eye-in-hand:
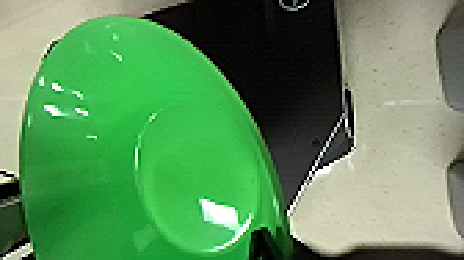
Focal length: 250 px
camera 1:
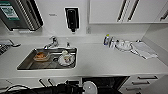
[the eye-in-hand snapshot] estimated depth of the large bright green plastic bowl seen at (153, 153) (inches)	7.2
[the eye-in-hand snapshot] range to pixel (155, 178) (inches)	7.2
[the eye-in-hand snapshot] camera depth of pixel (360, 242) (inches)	26.7
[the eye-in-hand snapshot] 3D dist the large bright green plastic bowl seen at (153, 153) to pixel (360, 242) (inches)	27.6
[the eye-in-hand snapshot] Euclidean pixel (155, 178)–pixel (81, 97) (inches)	3.0
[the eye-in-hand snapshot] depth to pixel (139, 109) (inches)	7.1
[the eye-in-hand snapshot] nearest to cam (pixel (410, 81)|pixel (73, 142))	pixel (73, 142)
